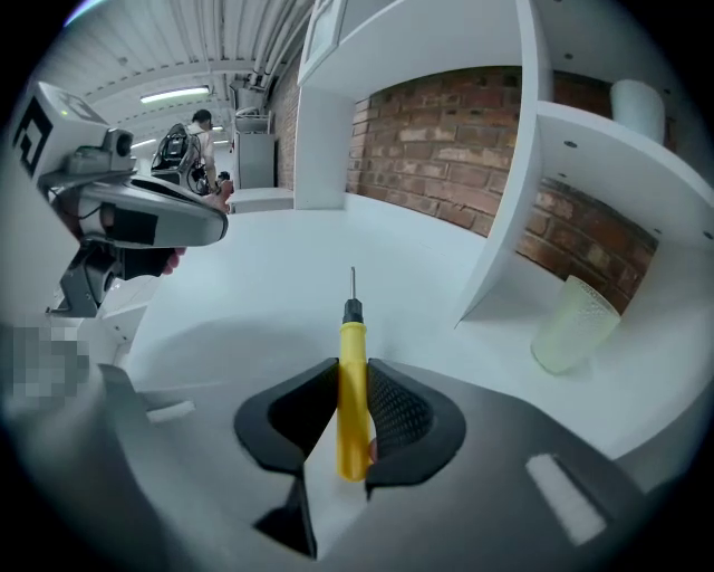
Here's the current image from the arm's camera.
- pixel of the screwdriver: (354, 385)
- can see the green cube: N.
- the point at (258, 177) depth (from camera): 2030 mm.
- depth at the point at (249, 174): 1947 mm.
